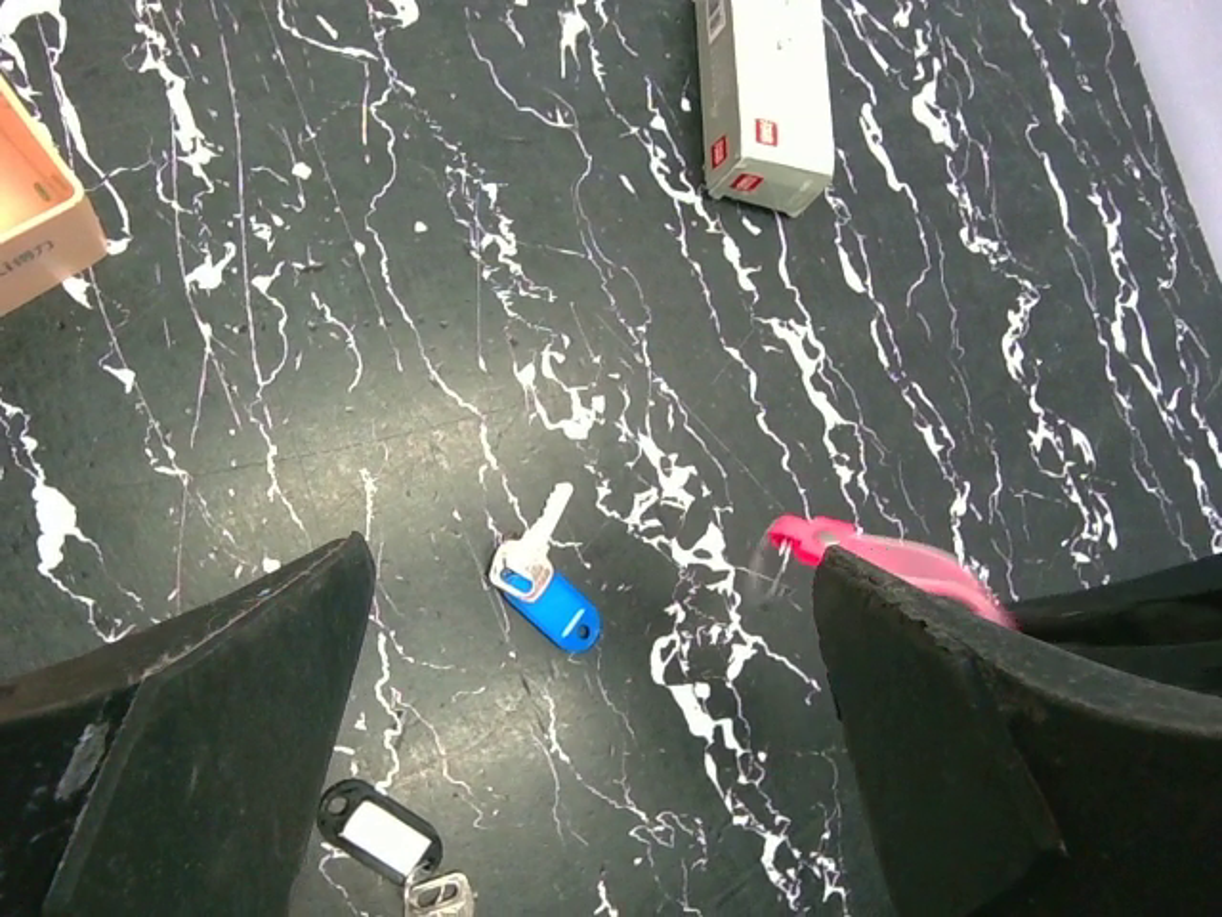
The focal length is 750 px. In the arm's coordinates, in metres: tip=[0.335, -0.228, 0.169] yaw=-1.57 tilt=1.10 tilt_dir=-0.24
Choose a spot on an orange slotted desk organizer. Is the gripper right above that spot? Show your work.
Orange slotted desk organizer: at (52, 239)
Going straight down, the gripper lands at: (423, 577)
Error right in the picture ≈ -0.125 m
Error up in the picture ≈ 0.099 m
Picture right, in the arm's axes = (cos(yaw), sin(yaw)) = (cos(-1.57), sin(-1.57)) = (0.001, -1.000)
Picture up, in the arm's axes = (-sin(yaw), cos(yaw)) = (1.000, 0.001)
Move = error right × picture right + error up × picture up = -0.125 × (0.001, -1.000) + 0.099 × (1.000, 0.001) = (0.099, 0.125) m
Goal = tip + move = (0.335, -0.228) + (0.099, 0.125) = (0.434, -0.103) m
Length of the move = √(0.099² + 0.125²) = 0.159 m
Lined up (within 0.02 m)? 0.159 ≥ 0.02, so no
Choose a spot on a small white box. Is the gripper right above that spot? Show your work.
Small white box: at (766, 104)
Going straight down, the gripper lands at: (423, 577)
Error right in the picture ≈ 0.138 m
Error up in the picture ≈ 0.217 m
Picture right, in the arm's axes = (cos(yaw), sin(yaw)) = (cos(-1.57), sin(-1.57)) = (0.001, -1.000)
Picture up, in the arm's axes = (-sin(yaw), cos(yaw)) = (1.000, 0.001)
Move = error right × picture right + error up × picture up = 0.138 × (0.001, -1.000) + 0.217 × (1.000, 0.001) = (0.217, -0.138) m
Goal = tip + move = (0.335, -0.228) + (0.217, -0.138) = (0.552, -0.366) m
Length of the move = √(0.217² + (-0.138)²) = 0.257 m
Lined up (within 0.02 m)? 0.257 ≥ 0.02, so no
